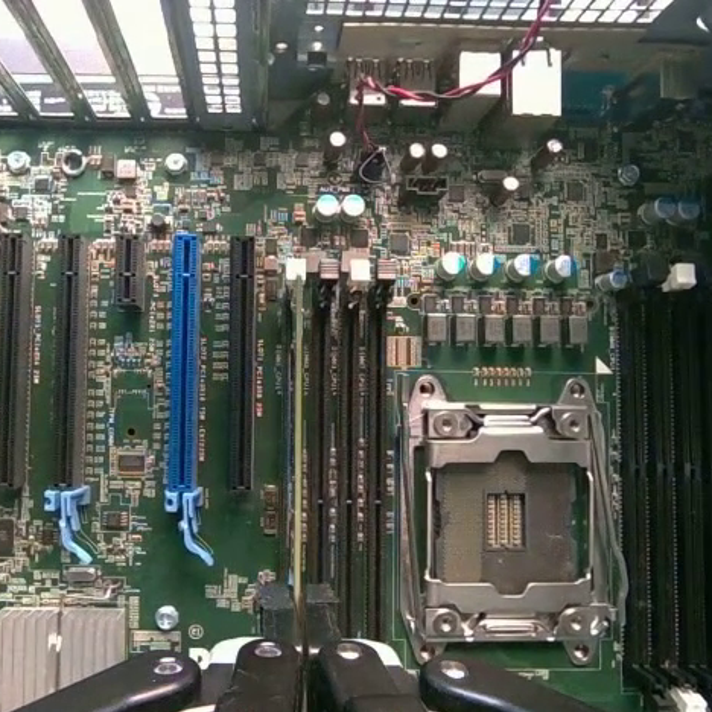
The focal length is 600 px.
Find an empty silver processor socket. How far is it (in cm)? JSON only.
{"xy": [511, 511], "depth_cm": 21.6}
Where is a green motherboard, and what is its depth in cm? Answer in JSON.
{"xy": [239, 198], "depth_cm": 22.3}
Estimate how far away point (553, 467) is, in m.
0.216
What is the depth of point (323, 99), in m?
0.215
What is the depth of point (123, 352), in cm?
21.9
